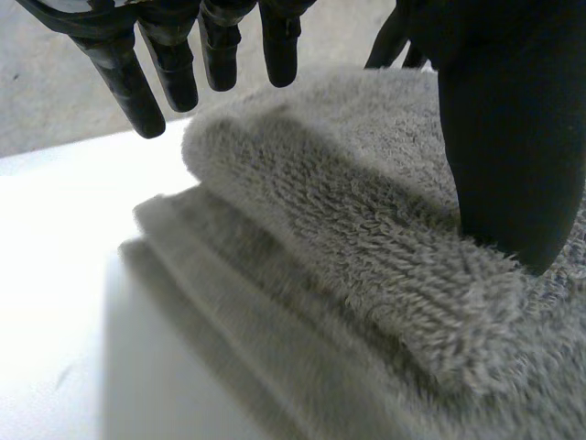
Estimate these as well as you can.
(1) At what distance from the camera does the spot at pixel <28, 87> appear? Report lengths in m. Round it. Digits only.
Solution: 0.50
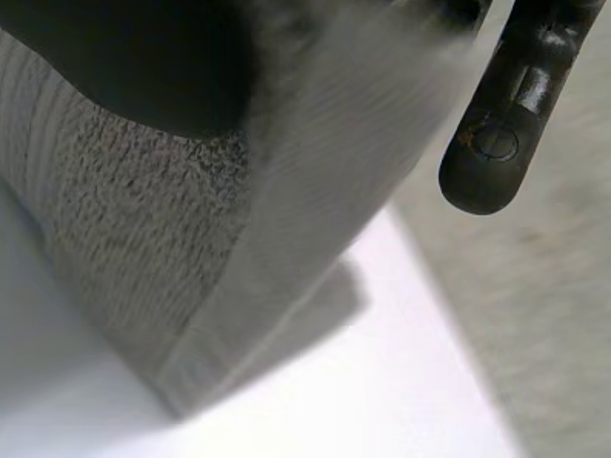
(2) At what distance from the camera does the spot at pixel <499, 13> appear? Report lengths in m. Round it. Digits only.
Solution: 0.54
